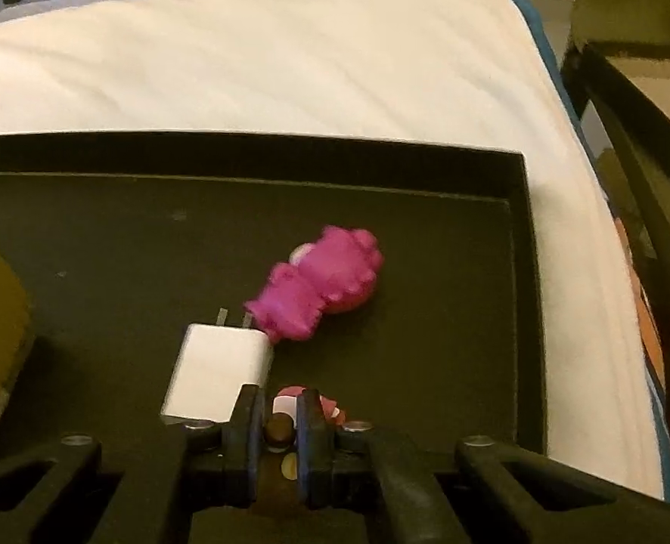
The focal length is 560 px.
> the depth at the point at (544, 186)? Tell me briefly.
I'd say 30.2 centimetres.
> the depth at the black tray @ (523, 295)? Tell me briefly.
I'd say 25.5 centimetres.
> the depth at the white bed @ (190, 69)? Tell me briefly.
I'd say 41.9 centimetres.
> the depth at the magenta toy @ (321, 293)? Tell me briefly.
I'd say 24.4 centimetres.
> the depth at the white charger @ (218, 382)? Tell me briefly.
I'd say 22.5 centimetres.
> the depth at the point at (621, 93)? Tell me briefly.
I'd say 38.4 centimetres.
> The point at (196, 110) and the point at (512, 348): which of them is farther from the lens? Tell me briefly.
The point at (196, 110), by depth.
